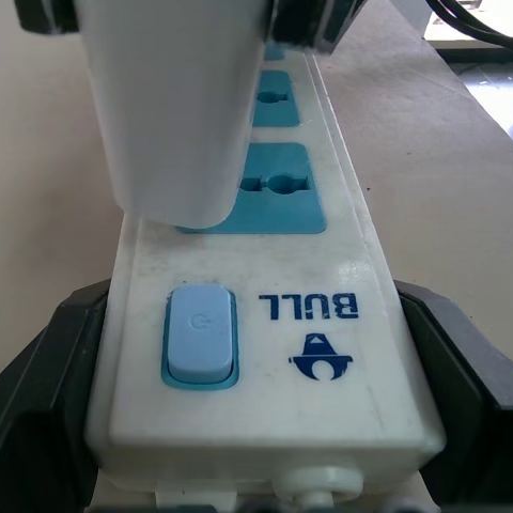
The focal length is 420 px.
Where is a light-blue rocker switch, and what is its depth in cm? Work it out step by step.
Location: (199, 337)
Endpoints: (200, 284), (200, 389)
Span in pixels = 389 - 284 = 105 px
Real span ≈ 1.9 cm
Depth = focal length × real span / span in pixels = 420 × 1.9 / 105 = 7.6 cm
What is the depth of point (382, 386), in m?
0.07
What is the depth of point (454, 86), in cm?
18.9
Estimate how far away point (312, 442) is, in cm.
6.4
